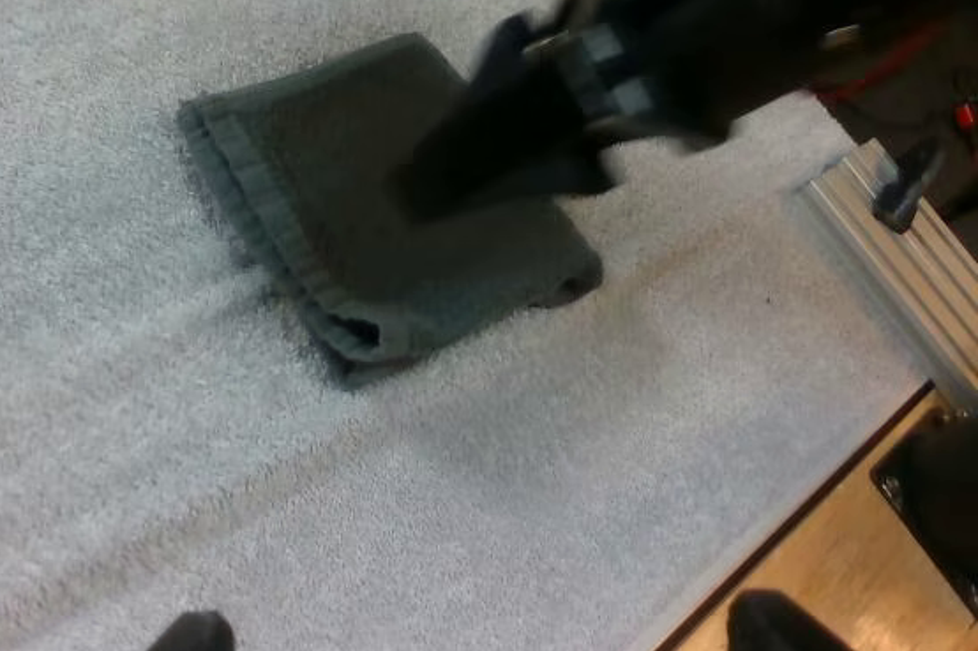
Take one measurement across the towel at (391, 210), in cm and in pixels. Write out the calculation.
Physical span ~ 13.5 cm
Edges: (291, 77), (479, 326)
Span in pixels = sqrt((479 - 291)**2 + (326 - 77)**2) = 312 px
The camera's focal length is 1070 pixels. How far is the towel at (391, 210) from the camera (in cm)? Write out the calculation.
Distance from the camera = focal length * physical span / span in pixels = 1070 * 13.5 / 312 = 46.3 cm
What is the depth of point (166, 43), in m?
0.442
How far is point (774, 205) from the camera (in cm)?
58.9
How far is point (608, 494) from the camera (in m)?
0.458
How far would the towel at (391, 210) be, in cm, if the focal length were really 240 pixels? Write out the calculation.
Distance from the camera = focal length * physical span / span in pixels = 240 * 13.5 / 312 = 10.4 cm
